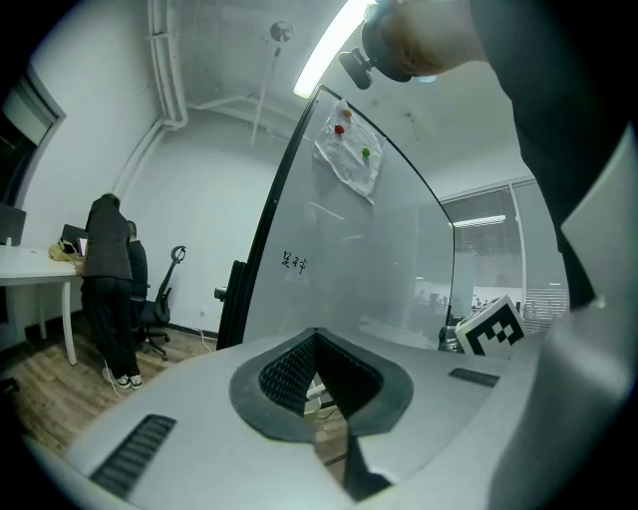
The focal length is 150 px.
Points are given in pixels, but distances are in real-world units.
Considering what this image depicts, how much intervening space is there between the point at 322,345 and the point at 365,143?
51.5cm

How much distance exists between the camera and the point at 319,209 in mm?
295

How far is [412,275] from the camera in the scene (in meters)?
0.490

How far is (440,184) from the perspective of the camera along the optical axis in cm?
169.2

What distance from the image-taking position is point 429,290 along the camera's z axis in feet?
1.921

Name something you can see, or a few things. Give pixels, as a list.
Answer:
- person (108, 290)

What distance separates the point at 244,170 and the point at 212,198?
2.104ft

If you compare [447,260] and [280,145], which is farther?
[280,145]

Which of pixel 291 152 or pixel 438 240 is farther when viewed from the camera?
pixel 438 240

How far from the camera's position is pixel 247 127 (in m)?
1.947

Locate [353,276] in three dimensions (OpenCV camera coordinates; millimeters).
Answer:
(84, 49, 337)

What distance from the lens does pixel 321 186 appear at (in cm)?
29.8

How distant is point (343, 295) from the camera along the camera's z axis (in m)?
0.321

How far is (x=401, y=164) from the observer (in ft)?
1.604

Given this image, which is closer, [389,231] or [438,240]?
[389,231]

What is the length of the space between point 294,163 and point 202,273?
2037 mm

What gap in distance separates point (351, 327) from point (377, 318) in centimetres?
9.9

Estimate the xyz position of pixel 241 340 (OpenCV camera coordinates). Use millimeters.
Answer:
(-123, 139, 212)
